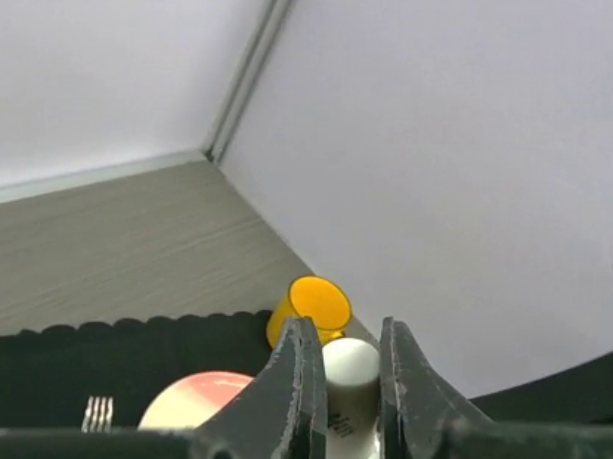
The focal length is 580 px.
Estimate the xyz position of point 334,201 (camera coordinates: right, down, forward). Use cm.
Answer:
(4.5, -4.3, 90.9)

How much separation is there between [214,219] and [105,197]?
0.16 m

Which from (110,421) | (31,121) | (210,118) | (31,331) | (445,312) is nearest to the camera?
(110,421)

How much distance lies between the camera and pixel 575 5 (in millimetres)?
624

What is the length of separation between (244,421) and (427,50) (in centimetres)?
73.5

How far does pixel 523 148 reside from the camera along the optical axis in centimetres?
69.8

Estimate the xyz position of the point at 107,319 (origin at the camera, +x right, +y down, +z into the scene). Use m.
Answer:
(-0.231, 0.106, 0.696)

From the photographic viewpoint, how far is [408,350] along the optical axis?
0.12 meters

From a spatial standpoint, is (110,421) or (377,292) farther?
(377,292)

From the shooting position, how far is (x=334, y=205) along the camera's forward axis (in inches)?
35.88

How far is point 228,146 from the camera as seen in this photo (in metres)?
1.03

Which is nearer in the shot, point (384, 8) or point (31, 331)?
point (31, 331)

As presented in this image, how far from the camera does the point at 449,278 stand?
0.81 meters

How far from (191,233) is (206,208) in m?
0.07

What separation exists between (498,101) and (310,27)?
30.5cm

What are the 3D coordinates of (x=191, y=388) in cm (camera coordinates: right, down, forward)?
(-12.9, 18.0, 65.6)

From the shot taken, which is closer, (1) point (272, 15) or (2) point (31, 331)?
(2) point (31, 331)

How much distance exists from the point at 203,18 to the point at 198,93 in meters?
0.13

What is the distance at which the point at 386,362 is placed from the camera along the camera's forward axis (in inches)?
4.29

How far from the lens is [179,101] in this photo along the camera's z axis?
90.7 centimetres

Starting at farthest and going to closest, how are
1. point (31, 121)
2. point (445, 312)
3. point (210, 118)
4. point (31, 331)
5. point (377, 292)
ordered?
point (210, 118)
point (377, 292)
point (445, 312)
point (31, 121)
point (31, 331)

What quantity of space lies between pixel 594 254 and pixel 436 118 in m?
0.27

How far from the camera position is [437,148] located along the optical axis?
775mm
